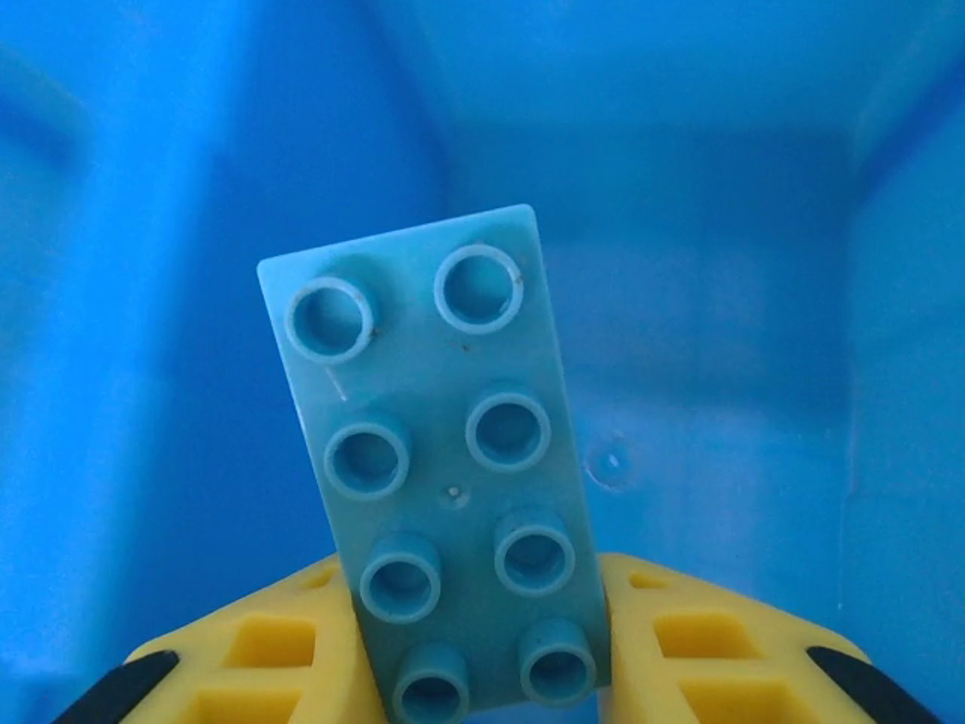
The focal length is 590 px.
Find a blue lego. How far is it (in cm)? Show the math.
Pixel: (416, 332)
Edge pixels: (324, 500), (573, 449)
Size in the image = sqrt((573 - 324)^2 + (500 - 449)^2) = 254 px
Real size: about 2.9 cm
Depth = focal length * real size / size in the image = 590 * 2.9 / 254 = 6.7 cm
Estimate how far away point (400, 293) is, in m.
0.06
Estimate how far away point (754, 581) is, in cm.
15.8
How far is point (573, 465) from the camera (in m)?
0.07
